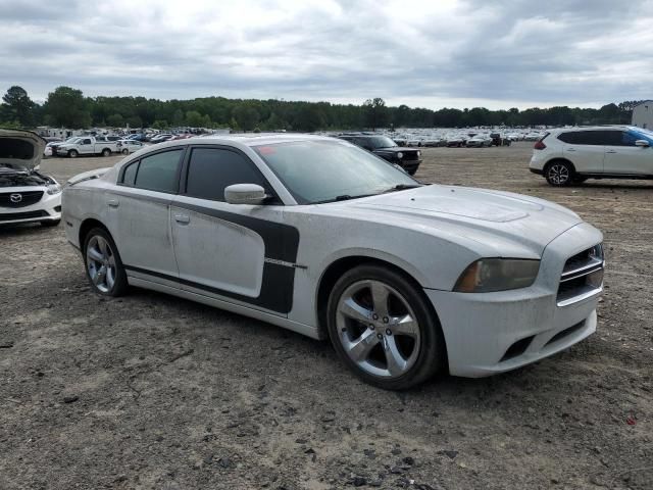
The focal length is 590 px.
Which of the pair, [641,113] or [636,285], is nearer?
[636,285]

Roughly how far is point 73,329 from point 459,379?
10.1ft

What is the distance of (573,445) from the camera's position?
9.42 feet

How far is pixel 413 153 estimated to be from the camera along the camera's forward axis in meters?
18.9

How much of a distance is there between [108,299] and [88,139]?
4179 centimetres

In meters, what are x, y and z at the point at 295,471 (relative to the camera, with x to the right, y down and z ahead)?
(-0.14, 1.05, 2.74)

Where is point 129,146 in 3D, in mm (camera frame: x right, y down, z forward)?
(-15200, -7580, 45406)

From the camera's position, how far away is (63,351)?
14.1ft

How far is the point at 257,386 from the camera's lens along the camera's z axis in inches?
143

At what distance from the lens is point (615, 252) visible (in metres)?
7.20

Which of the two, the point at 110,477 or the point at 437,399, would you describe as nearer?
the point at 110,477

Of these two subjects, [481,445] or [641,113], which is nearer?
[481,445]

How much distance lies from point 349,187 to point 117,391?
2055mm

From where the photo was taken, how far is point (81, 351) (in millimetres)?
4273

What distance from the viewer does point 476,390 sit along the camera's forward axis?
3.47 m

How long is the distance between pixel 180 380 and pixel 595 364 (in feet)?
8.71

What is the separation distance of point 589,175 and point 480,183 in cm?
332

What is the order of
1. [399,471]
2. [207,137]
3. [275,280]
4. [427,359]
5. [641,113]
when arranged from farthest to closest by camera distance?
[641,113]
[207,137]
[275,280]
[427,359]
[399,471]

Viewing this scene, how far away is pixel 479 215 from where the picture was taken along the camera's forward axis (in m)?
3.56

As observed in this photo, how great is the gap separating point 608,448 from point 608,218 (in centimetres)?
803

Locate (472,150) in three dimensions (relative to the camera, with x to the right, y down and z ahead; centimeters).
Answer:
(1383, -892, 5572)

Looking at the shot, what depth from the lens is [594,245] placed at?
362cm

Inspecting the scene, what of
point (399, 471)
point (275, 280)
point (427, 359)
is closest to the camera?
point (399, 471)
